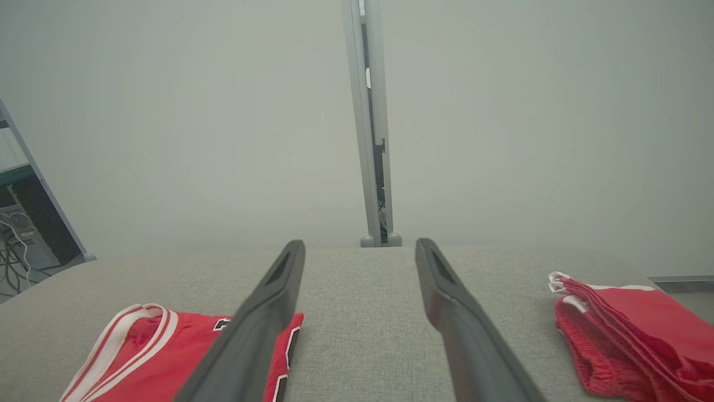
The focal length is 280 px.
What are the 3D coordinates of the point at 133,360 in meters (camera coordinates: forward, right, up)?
(0.253, -0.213, -0.132)

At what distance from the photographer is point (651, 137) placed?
57.7 cm

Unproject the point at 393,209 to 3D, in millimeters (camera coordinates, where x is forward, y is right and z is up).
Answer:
(743, 99, 35)

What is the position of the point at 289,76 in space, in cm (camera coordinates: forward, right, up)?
(63.5, -15.6, 33.8)

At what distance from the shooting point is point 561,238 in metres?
0.702

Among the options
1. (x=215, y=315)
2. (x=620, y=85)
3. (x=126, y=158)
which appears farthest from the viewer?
(x=126, y=158)

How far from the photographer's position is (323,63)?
0.617 m

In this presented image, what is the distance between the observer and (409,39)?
1.901 ft

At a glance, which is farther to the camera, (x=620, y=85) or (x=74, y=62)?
(x=74, y=62)

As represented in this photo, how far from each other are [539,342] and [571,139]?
549mm

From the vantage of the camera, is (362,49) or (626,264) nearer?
(626,264)

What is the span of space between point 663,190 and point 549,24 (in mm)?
480

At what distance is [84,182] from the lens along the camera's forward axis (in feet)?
2.594

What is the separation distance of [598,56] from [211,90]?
85.8cm

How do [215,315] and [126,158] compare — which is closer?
[215,315]

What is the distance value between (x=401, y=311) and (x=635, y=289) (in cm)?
22.8

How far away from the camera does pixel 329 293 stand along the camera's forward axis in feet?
1.195

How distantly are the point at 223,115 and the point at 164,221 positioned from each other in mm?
389

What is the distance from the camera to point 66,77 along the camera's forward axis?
672 millimetres

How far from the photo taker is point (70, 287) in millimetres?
483

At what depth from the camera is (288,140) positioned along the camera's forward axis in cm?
69.3

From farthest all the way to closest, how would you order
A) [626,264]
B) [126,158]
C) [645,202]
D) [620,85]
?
[126,158] > [645,202] > [620,85] > [626,264]

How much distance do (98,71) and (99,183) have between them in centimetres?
31.4
